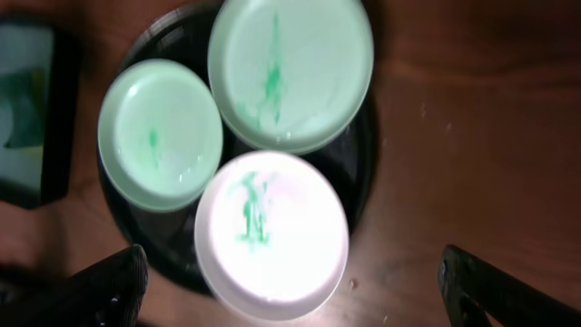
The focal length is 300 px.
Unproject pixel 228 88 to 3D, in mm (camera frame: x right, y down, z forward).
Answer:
(-70, -86, 345)

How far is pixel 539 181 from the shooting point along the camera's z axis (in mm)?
278

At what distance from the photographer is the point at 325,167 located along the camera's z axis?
330 mm

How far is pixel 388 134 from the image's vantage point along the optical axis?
31.4 cm

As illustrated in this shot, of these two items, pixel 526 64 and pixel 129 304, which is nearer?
pixel 129 304

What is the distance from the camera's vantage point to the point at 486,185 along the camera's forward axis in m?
0.29

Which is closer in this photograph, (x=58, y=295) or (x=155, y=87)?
(x=58, y=295)

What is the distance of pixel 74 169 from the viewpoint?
0.44 meters

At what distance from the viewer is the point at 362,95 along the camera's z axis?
276 mm

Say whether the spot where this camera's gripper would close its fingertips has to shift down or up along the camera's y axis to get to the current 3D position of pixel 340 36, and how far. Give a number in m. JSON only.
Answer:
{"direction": "up", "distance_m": 0.158}

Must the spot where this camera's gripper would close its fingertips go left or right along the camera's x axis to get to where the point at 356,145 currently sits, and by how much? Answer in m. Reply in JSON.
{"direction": "right", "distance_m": 0.074}

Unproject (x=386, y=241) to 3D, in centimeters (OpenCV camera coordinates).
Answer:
(10.8, 8.6, 32.2)

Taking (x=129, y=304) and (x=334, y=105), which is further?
(x=334, y=105)

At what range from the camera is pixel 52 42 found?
1.270 feet

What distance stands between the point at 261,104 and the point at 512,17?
0.26m

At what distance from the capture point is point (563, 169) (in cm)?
27.3

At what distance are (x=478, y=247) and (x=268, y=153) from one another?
23.8cm

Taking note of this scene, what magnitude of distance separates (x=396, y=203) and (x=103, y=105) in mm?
387

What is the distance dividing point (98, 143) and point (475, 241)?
49.2 cm

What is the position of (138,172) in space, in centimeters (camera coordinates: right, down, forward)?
(-20.4, 1.3, 40.0)

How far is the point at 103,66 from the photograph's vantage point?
41.1 cm

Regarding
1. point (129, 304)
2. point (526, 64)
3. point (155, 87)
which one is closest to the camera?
point (129, 304)

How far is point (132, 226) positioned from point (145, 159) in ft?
0.33

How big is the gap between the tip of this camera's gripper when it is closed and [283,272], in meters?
0.26

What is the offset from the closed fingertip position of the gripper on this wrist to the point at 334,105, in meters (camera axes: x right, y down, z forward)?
(0.048, -0.093, 0.210)

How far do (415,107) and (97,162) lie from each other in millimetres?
429

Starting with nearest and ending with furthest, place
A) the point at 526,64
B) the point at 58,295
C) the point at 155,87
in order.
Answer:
the point at 58,295 < the point at 526,64 < the point at 155,87
